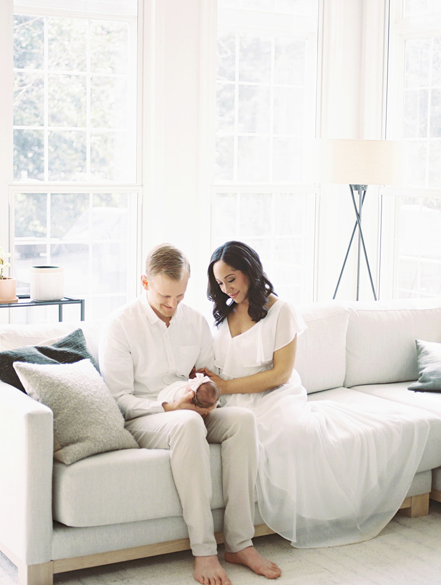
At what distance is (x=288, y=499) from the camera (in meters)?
3.16

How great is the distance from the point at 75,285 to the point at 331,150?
1.67 metres

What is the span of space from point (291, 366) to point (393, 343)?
97cm

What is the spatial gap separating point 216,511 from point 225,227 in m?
2.54

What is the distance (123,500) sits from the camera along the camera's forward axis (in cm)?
290

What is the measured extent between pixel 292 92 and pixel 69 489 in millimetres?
3471

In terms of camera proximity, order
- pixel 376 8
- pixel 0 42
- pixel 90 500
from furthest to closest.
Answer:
pixel 376 8, pixel 0 42, pixel 90 500

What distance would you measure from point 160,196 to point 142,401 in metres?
2.07

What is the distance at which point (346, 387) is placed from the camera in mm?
4188

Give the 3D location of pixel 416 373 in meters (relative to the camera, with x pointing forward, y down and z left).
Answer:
(4.29, 0.41, -0.99)

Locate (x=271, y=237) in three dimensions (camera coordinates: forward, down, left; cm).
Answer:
(555, -36, -33)

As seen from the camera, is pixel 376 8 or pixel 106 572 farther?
pixel 376 8

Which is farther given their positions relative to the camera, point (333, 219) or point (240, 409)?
point (333, 219)

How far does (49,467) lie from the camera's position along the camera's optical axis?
2814mm

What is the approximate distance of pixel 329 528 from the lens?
328cm

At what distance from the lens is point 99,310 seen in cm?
502

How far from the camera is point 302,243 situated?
18.6ft

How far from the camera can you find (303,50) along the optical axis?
552 centimetres

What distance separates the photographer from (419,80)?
5.33 m

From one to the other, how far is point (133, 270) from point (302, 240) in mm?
1236

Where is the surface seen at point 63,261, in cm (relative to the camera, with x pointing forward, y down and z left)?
(489, -18, 90)

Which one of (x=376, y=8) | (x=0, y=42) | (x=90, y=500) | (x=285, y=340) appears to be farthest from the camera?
(x=376, y=8)

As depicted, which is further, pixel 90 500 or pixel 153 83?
pixel 153 83
